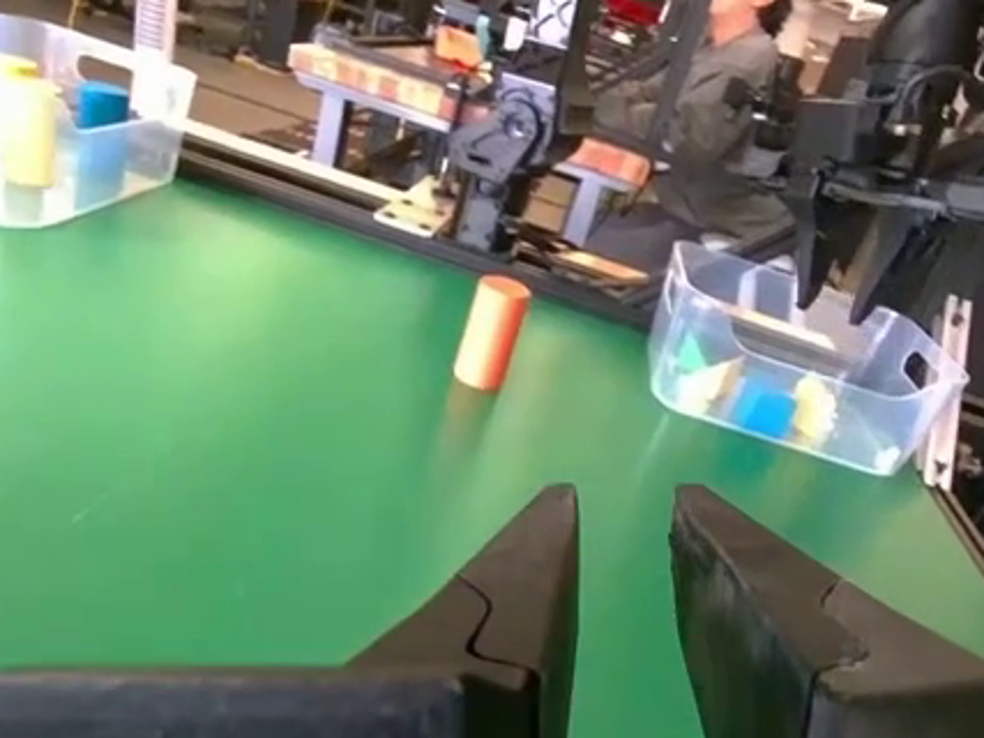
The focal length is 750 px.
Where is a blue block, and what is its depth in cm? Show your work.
Position in the image: (766, 407)
Edge pixels: (736, 400), (791, 418)
Apparent span = √((791 − 736)² + (418 − 400)²) = 58 px
Actual span ≈ 3.8 cm
Distance = focal length × actual span / apparent span = 750 × 3.8 / 58 = 49.1 cm
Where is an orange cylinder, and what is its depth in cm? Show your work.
Position in the image: (503, 296)
Edge pixels: (473, 385), (509, 278)
Apparent span = √((509 − 473)² + (385 − 278)²) = 113 px
Actual span ≈ 6.5 cm
Distance = focal length × actual span / apparent span = 750 × 6.5 / 113 = 43.1 cm
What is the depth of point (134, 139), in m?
0.492
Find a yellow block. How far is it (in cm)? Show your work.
Position in the image: (28, 95)
Edge pixels: (26, 79), (26, 185)
Apparent span = 185 − 79 = 106 px
Actual span ≈ 5.8 cm
Distance = focal length × actual span / apparent span = 750 × 5.8 / 106 = 41.0 cm
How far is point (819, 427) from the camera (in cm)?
48.9
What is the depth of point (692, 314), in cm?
47.2
